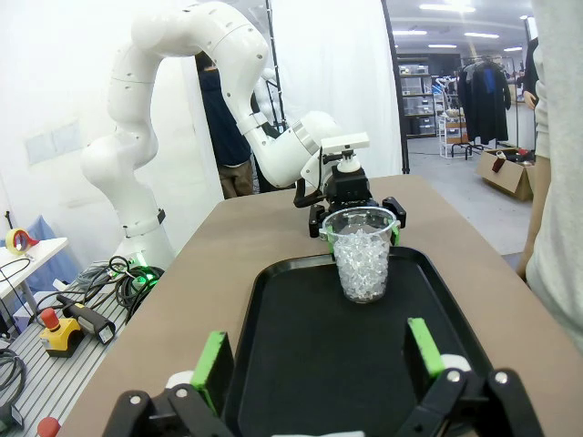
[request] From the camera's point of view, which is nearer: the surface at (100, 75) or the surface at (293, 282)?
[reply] The surface at (293, 282).
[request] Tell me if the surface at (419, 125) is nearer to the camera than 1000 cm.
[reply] Yep.
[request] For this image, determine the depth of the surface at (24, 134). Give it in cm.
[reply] ~175 cm.
